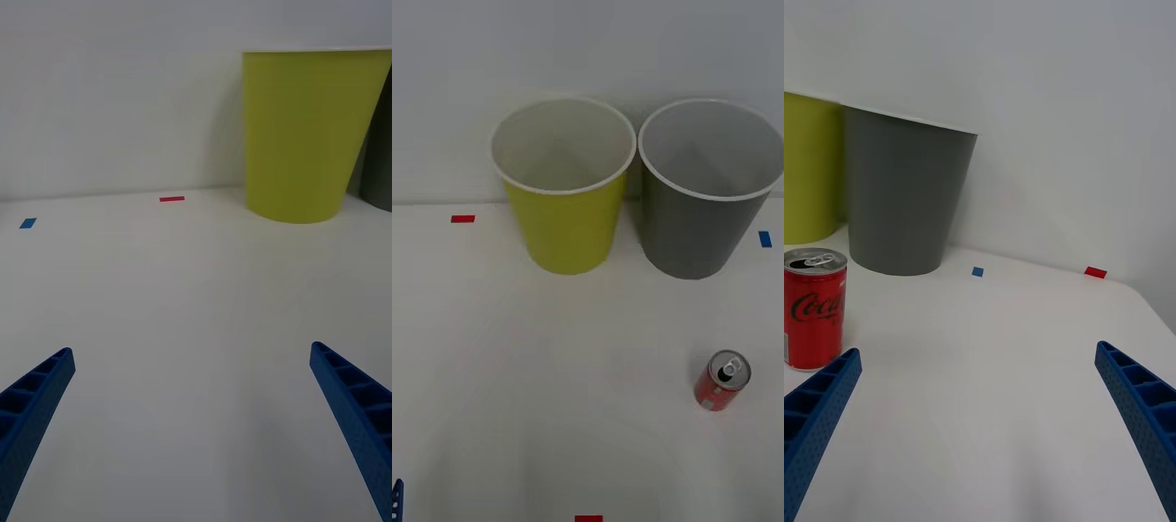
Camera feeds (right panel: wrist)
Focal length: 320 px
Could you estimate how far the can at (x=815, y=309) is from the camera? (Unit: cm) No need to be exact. Looks like 26cm.
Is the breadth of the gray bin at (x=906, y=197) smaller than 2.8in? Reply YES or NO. NO
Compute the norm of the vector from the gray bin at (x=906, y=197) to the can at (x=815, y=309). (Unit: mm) It comes to 227mm.
